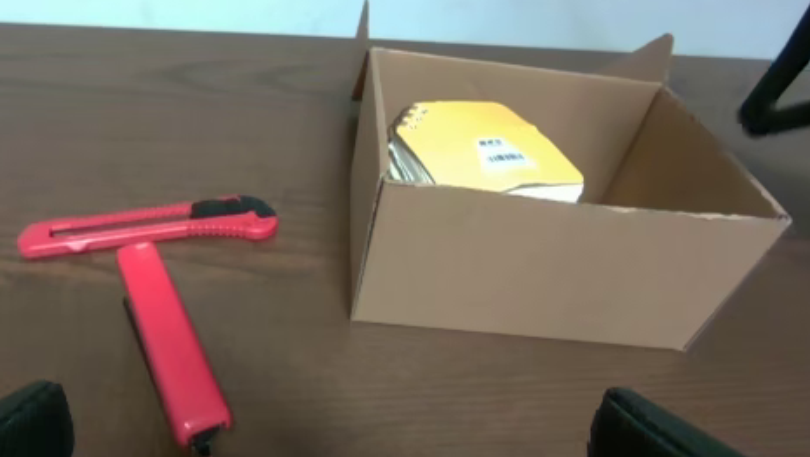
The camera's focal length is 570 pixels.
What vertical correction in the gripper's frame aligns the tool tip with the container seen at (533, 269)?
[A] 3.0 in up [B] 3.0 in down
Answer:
[B] 3.0 in down
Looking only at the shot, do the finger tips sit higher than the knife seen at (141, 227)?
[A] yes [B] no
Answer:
[B] no
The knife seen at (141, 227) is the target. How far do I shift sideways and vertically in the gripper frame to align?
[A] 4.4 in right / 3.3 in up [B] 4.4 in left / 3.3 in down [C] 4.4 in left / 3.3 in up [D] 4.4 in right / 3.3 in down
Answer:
[B] 4.4 in left / 3.3 in down
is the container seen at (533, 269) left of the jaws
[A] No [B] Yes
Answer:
[A] No
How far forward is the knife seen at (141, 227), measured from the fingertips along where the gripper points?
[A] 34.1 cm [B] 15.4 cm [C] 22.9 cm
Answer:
[C] 22.9 cm
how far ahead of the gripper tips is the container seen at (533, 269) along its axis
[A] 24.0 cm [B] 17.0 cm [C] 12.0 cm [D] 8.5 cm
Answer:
[B] 17.0 cm
